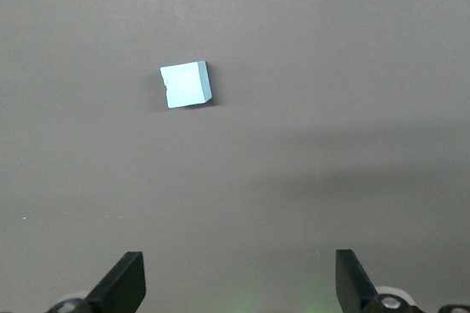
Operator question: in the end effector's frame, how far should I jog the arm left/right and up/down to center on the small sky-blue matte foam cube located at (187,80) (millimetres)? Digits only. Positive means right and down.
[-103, -134]
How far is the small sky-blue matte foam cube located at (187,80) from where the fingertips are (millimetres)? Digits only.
382
